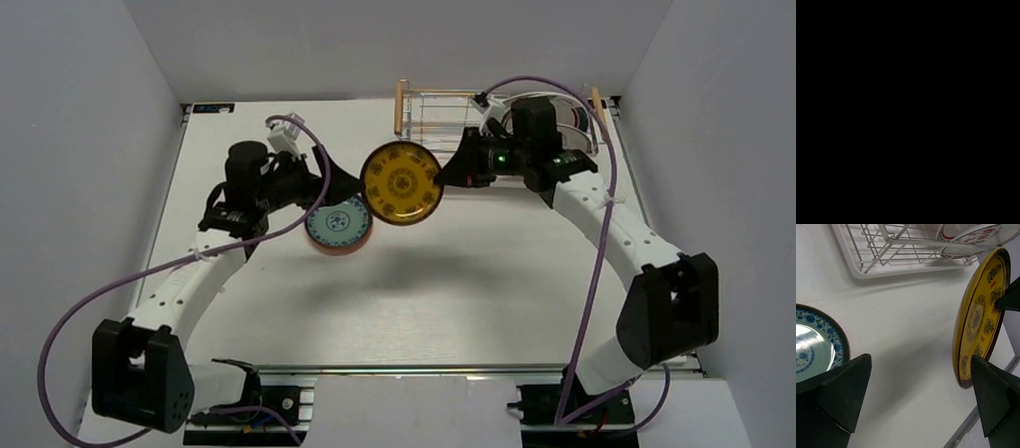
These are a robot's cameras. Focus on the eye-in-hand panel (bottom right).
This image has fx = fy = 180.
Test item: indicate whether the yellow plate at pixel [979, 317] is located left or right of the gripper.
Right
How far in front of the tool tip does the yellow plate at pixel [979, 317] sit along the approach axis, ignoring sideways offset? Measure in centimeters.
Roughly 7.7 cm
